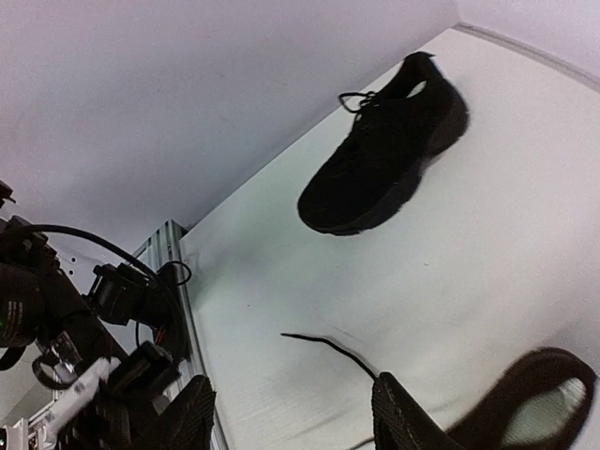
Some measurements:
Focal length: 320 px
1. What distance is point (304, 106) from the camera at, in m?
Roughly 0.565 m.
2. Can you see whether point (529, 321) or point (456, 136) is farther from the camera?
Point (456, 136).
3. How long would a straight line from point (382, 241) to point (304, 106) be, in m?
Roughly 0.311 m.
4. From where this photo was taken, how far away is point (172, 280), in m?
Roughly 0.540 m.
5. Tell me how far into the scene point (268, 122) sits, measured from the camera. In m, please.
Roughly 0.562 m.
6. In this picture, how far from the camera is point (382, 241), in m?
Roughly 0.385 m.
